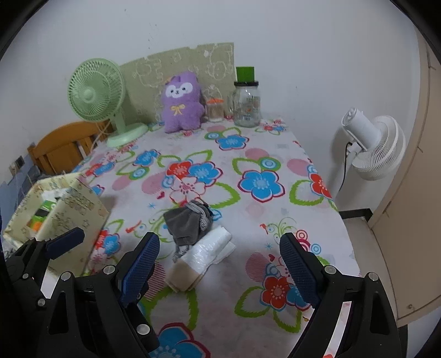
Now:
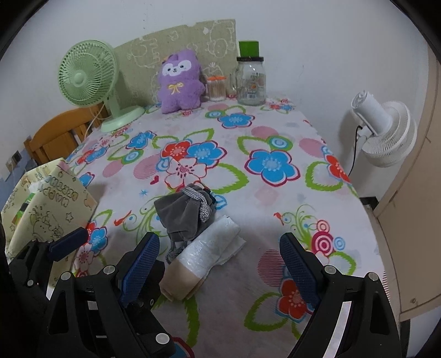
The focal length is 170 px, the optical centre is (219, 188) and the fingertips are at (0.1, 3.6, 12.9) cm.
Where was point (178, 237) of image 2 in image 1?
[182, 242]
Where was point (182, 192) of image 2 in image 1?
[185, 207]
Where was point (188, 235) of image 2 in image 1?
[191, 240]
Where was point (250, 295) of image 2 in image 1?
[240, 288]
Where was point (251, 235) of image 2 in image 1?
[240, 241]
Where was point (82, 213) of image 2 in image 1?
[96, 221]
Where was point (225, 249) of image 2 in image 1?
[220, 251]
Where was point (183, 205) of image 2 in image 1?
[187, 216]
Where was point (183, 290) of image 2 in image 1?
[185, 284]
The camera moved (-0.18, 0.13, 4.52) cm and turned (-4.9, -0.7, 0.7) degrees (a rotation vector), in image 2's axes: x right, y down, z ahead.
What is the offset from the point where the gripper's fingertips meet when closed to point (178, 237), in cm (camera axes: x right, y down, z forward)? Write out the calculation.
Same point in image 1: (182, 242)
Lens distortion: small
With the camera's turn undone = (182, 242) rotated by (4.9, 0.7, -0.7) degrees = (186, 227)
Shift in y = 227 - 237 = -10 px
Pixels from centre = 227 - 188 = 39 px
Depth = (focal length * move down - pixels from centre * move ahead) / shift = (170 * 0.13 - 39 * 4.52) / (-10) = (22.1 - 176.28) / (-10) = -154.18 / (-10) = 15.4 cm
Right of the camera: about -3.9 cm
Down from the camera: about 4.6 cm
Offset = (right, down, depth) - fingertips = (-3.9, 4.6, 15.4) - (0.1, 3.6, 12.9) = (-4.0, 1.0, 2.5) cm
If I closed now, would that point be between the fingertips? no
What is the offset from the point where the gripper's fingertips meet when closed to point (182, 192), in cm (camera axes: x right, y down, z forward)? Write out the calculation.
Same point in image 1: (185, 207)
Lens distortion: small
With the camera's turn undone = (185, 207) rotated by (4.9, 0.7, -0.7) degrees = (187, 193)
Shift in x = 187 - 182 = 5 px, too small to triangulate
Depth by eye: about 17.0 cm
Right of the camera = (x - centre x) * depth / focal length = (182 - 219) * 17.0 / 170 = -3.7 cm
Down from the camera = (y - centre y) * depth / focal length = (192 - 188) * 17.0 / 170 = 0.4 cm
Offset = (right, down, depth) - fingertips = (-3.7, 0.4, 17.0) - (0.1, 3.6, 12.9) = (-3.8, -3.2, 4.1) cm
If I closed now, would that point be between the fingertips? no
